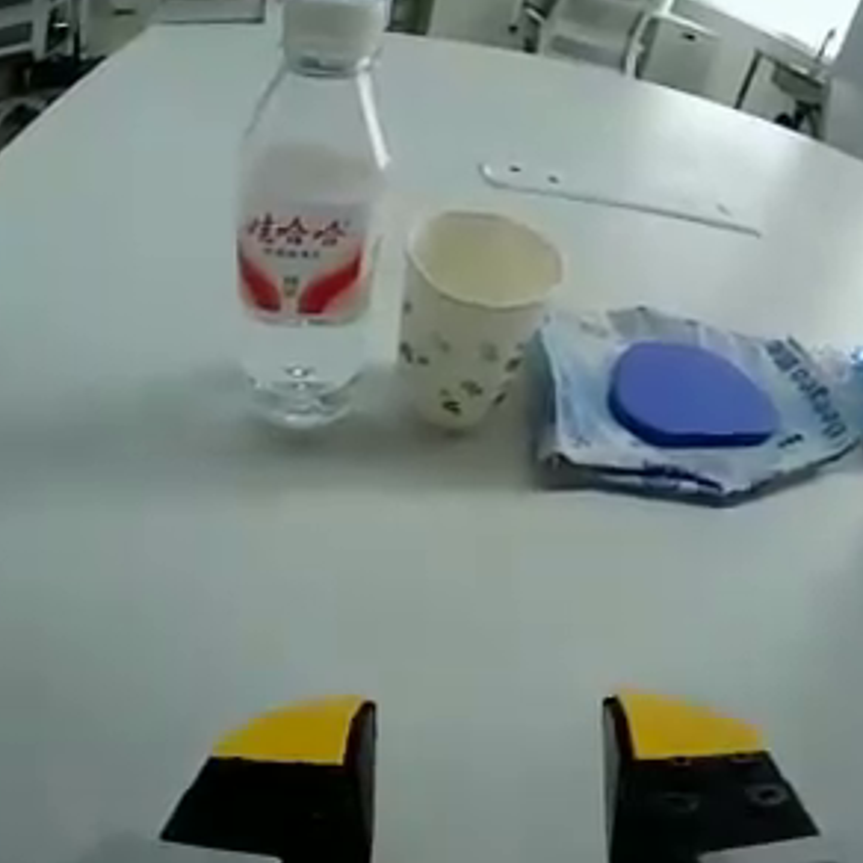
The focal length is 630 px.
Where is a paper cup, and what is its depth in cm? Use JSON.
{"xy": [477, 317], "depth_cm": 22.6}
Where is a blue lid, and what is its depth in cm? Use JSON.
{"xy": [690, 400], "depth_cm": 32.3}
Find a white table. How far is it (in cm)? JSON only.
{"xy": [1, 583], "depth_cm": 17.4}
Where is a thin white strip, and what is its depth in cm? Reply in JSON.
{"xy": [613, 199], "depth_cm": 52.0}
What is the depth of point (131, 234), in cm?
33.4
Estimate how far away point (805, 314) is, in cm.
46.6
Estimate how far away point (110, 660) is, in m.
0.172
